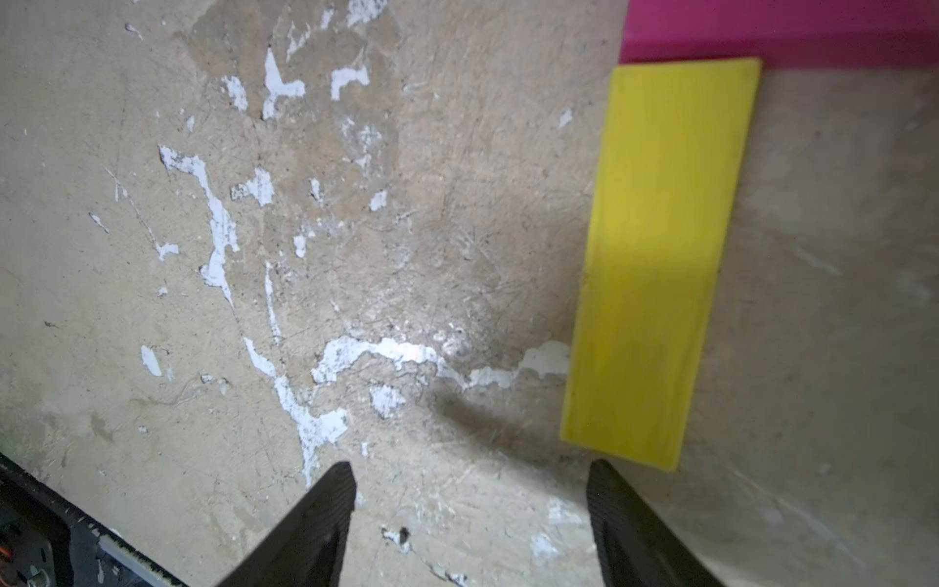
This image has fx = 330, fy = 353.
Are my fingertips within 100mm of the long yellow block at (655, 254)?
Yes

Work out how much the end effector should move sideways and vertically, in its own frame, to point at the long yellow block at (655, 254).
Right 44mm, then up 60mm

